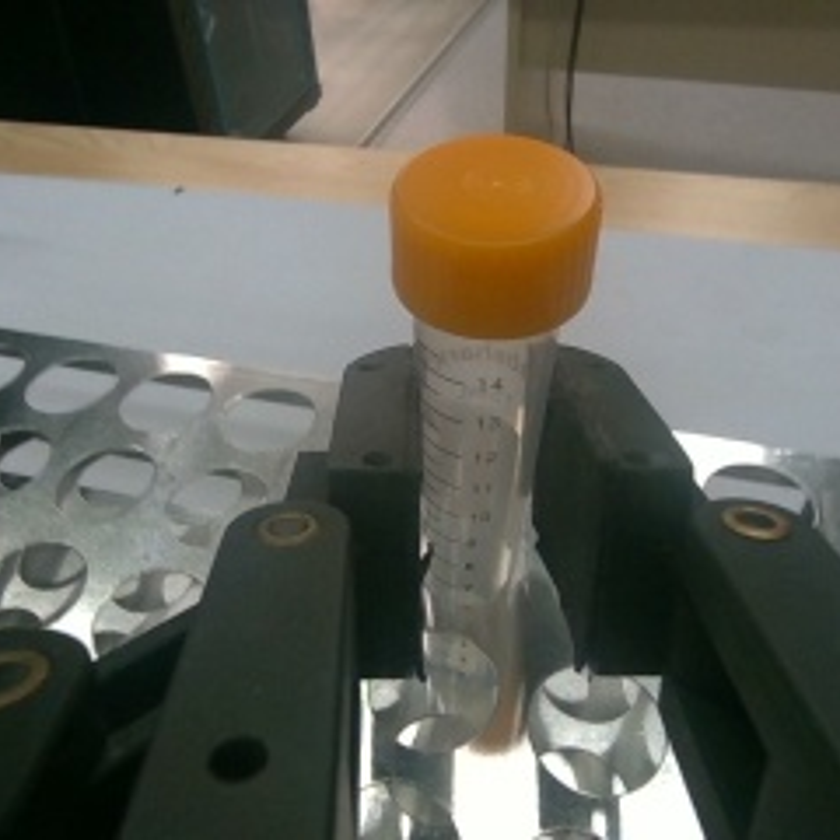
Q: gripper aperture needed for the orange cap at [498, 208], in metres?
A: 0.017
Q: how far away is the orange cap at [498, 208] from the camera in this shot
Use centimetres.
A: 6.3
